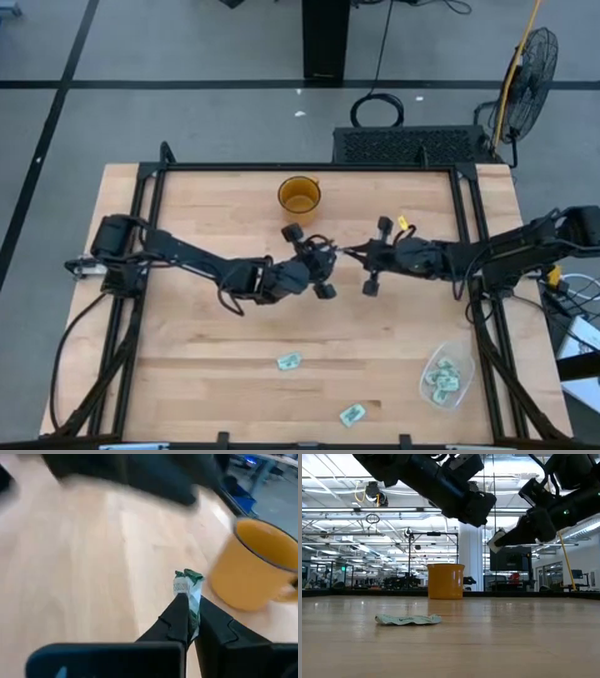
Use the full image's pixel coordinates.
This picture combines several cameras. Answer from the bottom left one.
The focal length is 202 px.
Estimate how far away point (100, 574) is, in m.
0.263
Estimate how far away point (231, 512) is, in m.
0.542
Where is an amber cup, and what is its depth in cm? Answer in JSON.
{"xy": [260, 567], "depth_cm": 23.5}
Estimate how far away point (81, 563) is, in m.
0.266
